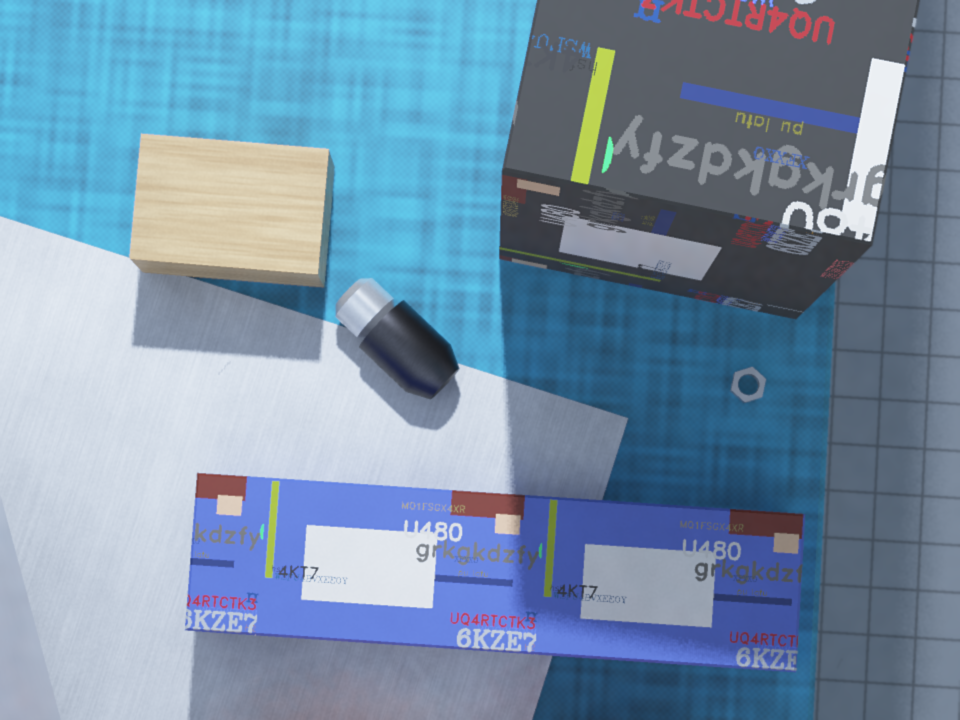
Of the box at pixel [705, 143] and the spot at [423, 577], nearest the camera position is the box at pixel [705, 143].
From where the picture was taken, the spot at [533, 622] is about 83.7 cm away.
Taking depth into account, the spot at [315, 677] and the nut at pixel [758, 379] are 16.3 cm apart.
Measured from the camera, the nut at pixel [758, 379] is 87.7 cm away.
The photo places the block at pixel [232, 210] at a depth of 85.2 cm.
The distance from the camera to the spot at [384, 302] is 86.7 cm.
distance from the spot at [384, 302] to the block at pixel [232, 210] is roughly 5.4 cm
